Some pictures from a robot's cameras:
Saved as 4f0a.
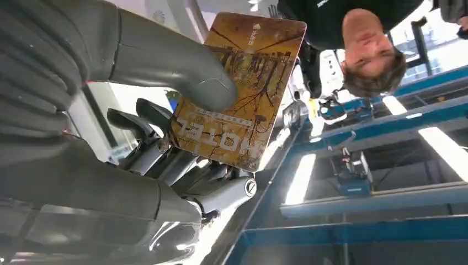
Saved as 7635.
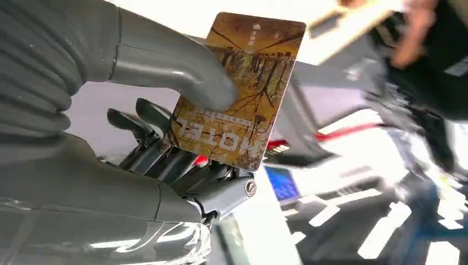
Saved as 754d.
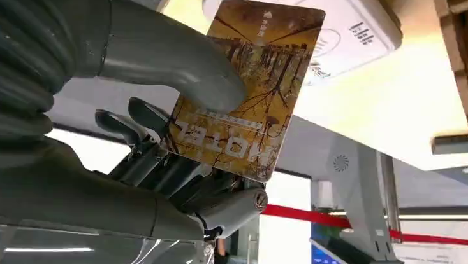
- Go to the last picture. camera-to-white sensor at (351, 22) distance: 0.16 metres
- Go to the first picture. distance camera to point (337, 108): 2.06 metres
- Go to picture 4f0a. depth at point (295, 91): 1.91 metres
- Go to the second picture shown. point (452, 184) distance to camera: 1.52 metres
